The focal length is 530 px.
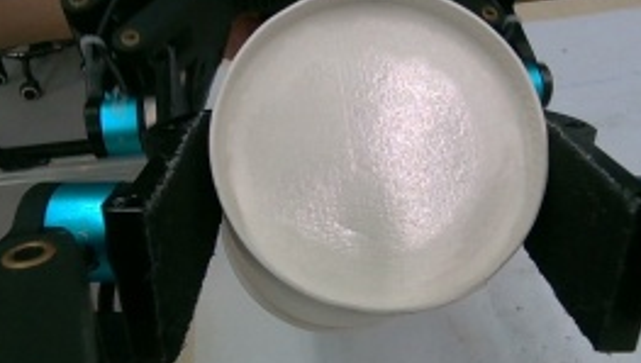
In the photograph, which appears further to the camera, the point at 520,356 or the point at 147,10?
the point at 520,356

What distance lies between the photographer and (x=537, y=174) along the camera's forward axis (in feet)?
0.299

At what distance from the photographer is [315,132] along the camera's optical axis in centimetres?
9.4

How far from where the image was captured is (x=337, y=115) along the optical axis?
95 mm

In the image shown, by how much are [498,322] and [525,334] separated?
0.048ft

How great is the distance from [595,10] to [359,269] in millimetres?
636

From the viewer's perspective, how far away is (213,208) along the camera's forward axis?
0.099 metres

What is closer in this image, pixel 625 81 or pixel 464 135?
pixel 464 135

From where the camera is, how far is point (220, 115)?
91 mm

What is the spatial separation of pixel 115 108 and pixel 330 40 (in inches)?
2.51

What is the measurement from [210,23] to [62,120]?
1828 millimetres

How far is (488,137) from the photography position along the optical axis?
0.311ft

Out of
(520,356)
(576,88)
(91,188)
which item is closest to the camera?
(91,188)

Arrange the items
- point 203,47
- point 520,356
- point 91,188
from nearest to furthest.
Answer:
point 91,188 < point 203,47 < point 520,356

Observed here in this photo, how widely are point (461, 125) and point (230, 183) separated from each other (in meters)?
0.043

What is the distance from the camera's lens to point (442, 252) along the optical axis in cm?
8.9

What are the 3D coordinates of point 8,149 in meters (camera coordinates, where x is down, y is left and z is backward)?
(-0.094, 0.926, -1.571)

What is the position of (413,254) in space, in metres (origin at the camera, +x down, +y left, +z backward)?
(0.012, -0.016, -0.089)

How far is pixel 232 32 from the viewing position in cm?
17.8

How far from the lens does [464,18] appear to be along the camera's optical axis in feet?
0.316

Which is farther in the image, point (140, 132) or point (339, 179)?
point (140, 132)

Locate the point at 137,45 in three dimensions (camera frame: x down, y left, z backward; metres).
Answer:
(-0.035, 0.047, -0.136)

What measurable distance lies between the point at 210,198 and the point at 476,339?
0.224m
